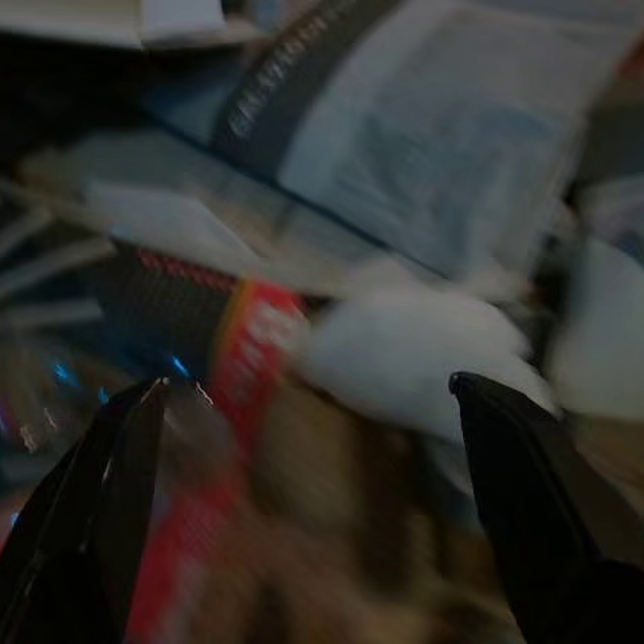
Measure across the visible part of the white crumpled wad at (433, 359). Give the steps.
Physical size ~ 3.3 cm
Opposite edges: (408, 428), (458, 294)
Apparent size = sqrt((458 - 408)**2 + (428 - 294)**2) = 143 px
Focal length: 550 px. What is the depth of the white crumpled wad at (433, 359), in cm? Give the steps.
Depth = focal length * physical size / apparent size = 550 * 3.3 / 143 = 12.7 cm
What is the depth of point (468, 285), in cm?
13.2
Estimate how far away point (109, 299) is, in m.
0.13
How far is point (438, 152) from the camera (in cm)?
14.4
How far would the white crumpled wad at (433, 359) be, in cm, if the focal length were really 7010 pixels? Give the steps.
Depth = focal length * physical size / apparent size = 7010 * 3.3 / 143 = 161.8 cm
